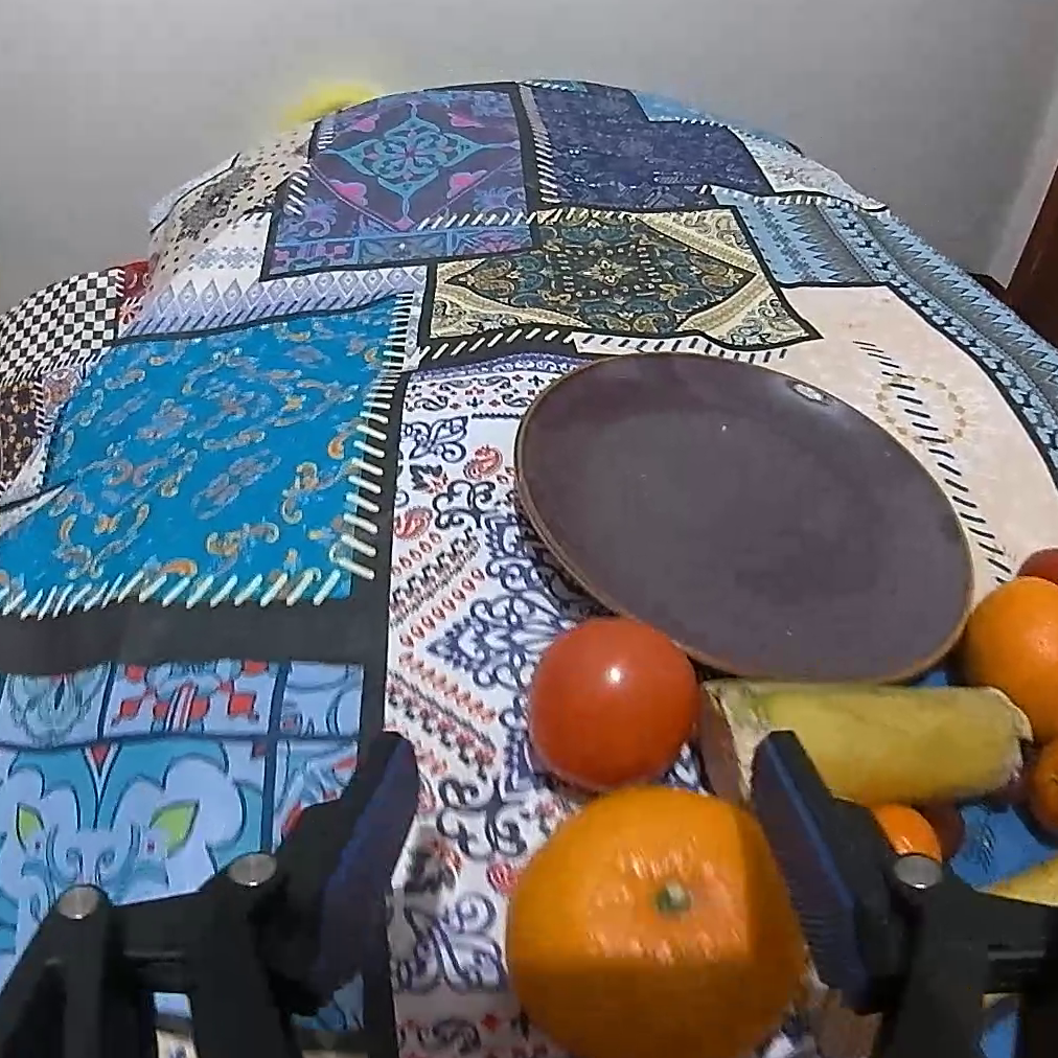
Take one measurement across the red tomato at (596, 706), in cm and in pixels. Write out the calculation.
Physical size ≈ 4.5 cm
Edge pixels: (528, 706), (700, 706)
Size in pixels = 700 - 528 = 172 px
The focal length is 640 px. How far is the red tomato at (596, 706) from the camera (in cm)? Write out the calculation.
Depth = focal length · physical size / size in pixels = 640 · 4.5 / 172 = 16.7 cm
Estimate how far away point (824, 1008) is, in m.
0.129
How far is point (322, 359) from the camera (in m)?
0.328
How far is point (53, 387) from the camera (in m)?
0.534
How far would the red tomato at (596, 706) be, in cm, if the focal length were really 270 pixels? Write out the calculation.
Depth = focal length · physical size / size in pixels = 270 · 4.5 / 172 = 7.1 cm
